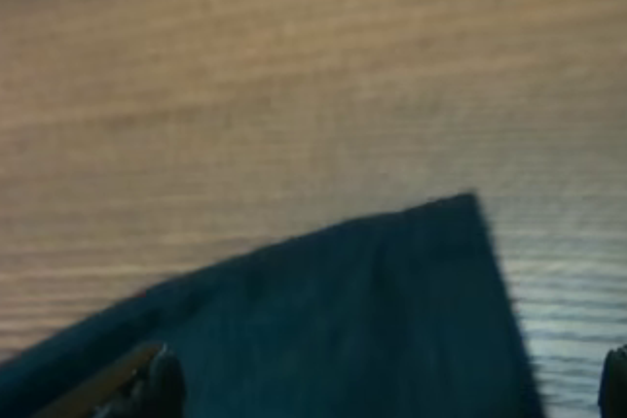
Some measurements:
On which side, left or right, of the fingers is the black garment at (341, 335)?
Left.
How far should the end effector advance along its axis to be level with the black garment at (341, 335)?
6.9 centimeters.
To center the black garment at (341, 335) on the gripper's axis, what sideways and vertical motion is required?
Left by 1.4 centimeters / down by 5.2 centimeters.
